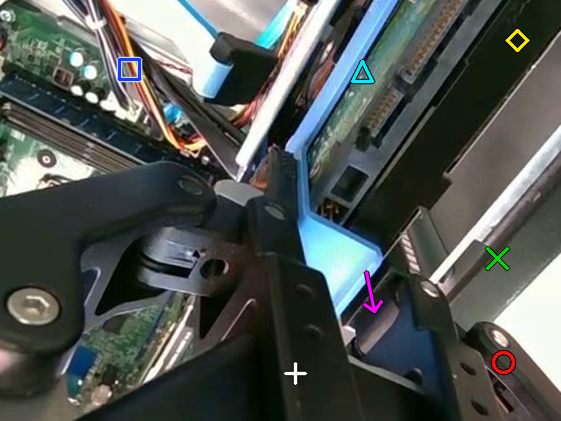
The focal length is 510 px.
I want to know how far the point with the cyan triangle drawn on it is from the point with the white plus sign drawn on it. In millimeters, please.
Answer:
95 millimeters.
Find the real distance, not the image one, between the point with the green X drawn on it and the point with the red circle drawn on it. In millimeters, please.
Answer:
66 millimeters.
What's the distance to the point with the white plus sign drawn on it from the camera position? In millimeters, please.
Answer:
69 millimeters.
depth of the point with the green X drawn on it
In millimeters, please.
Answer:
166 millimeters.
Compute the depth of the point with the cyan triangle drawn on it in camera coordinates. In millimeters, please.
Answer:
140 millimeters.
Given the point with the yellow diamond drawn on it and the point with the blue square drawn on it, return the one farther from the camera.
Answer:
The point with the blue square drawn on it.
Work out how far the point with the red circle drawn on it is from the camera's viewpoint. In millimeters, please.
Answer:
107 millimeters.
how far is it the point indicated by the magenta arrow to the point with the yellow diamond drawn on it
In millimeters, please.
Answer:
73 millimeters.
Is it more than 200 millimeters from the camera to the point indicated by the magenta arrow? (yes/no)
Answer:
No.
